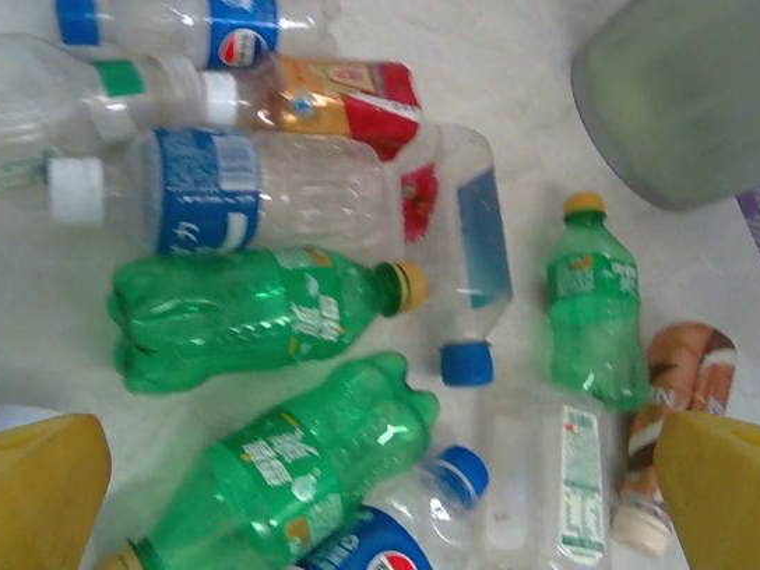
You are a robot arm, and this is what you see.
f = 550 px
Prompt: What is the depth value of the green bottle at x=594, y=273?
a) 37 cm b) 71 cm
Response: a

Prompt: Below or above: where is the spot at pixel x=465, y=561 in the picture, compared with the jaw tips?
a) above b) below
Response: b

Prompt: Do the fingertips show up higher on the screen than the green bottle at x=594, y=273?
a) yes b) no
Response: b

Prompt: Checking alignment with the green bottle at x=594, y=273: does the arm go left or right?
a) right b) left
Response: a

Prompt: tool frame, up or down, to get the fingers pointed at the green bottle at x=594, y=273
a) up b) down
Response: b

